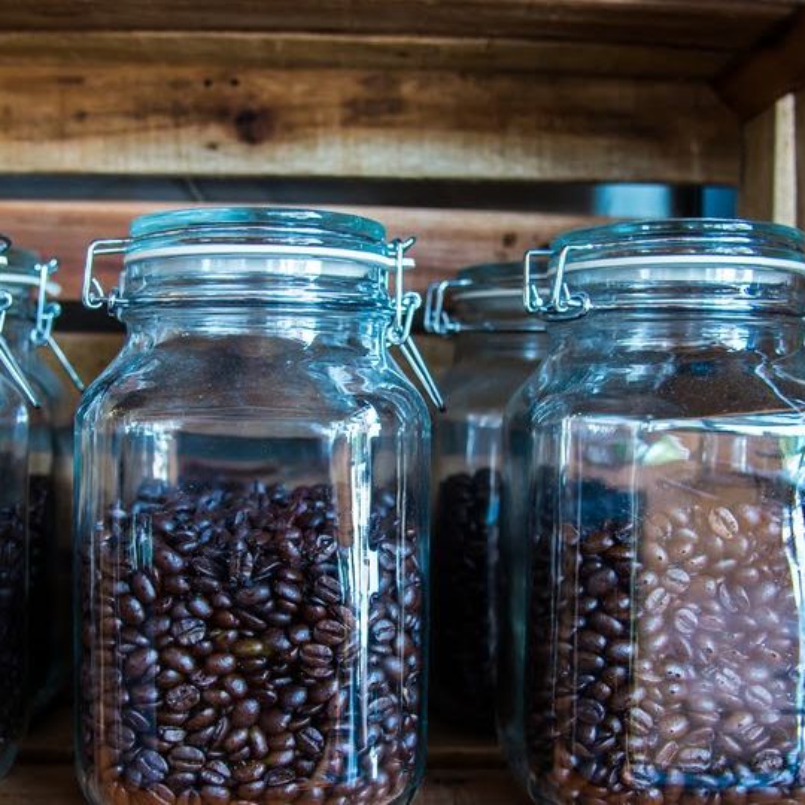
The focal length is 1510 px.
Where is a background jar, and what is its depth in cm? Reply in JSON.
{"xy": [473, 473], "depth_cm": 63.8}
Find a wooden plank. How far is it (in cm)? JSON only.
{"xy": [289, 124], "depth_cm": 68.6}
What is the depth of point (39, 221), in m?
0.69
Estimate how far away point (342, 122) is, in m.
0.69
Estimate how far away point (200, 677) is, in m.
0.51
